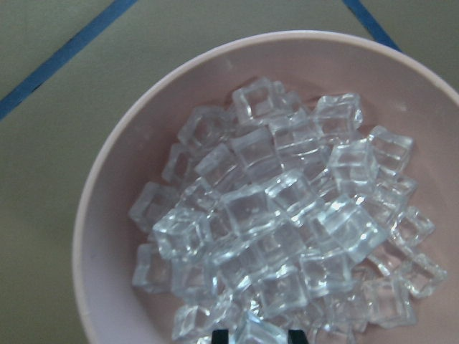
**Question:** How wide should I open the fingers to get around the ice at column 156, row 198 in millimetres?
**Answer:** 18 millimetres.

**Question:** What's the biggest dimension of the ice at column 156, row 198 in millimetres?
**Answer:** 27 millimetres.

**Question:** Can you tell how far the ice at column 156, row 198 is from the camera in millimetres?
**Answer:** 193 millimetres.

